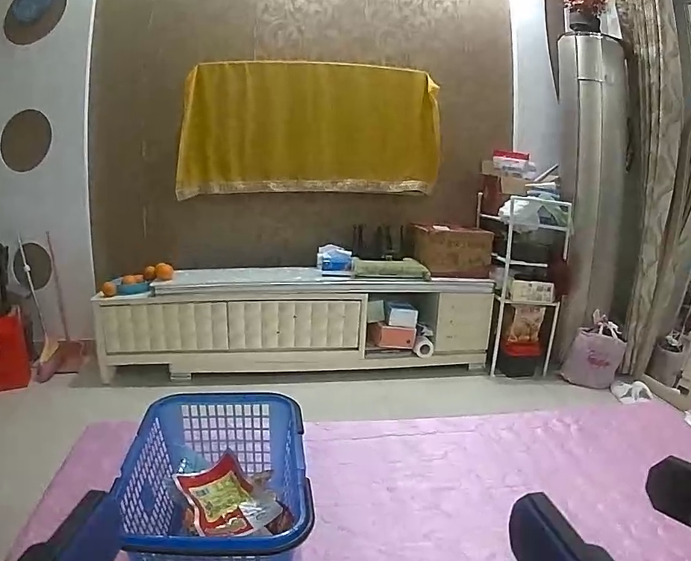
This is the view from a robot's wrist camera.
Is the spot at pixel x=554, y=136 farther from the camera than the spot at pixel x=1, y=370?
yes
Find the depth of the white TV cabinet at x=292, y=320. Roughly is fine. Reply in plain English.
From the lens, the white TV cabinet at x=292, y=320 is about 1.8 m away.
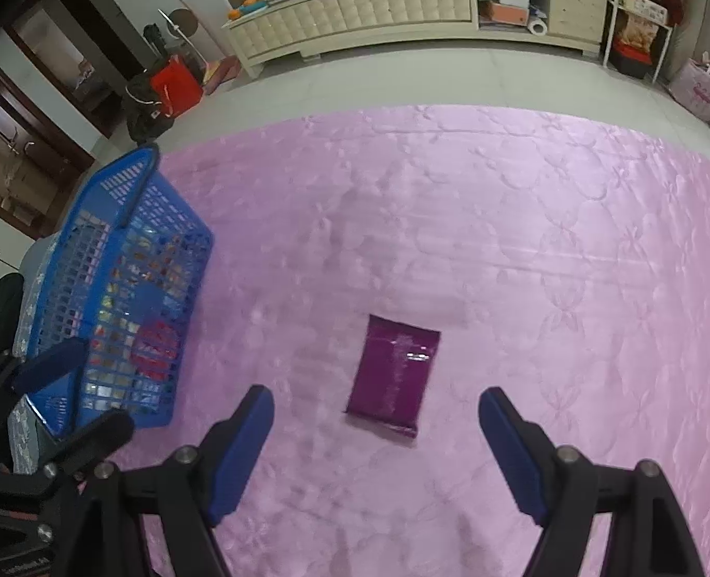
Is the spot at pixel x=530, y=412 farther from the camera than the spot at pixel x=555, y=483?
yes
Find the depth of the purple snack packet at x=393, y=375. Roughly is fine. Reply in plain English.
From the lens, the purple snack packet at x=393, y=375 is about 0.2 m away.
